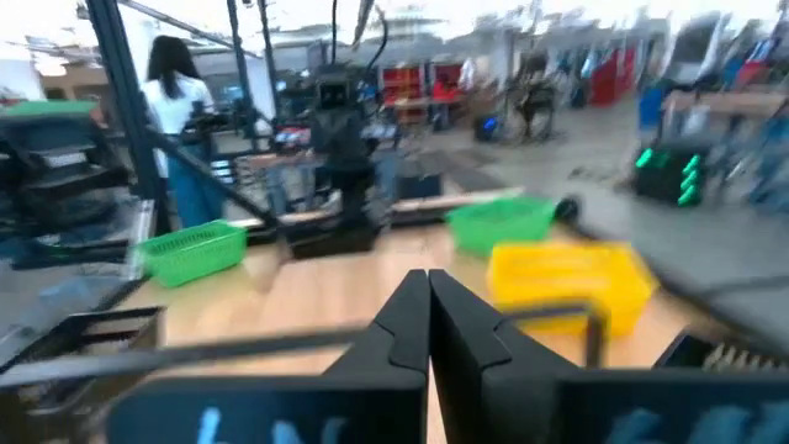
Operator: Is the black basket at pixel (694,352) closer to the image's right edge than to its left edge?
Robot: yes
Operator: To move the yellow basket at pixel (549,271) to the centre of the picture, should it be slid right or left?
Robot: left
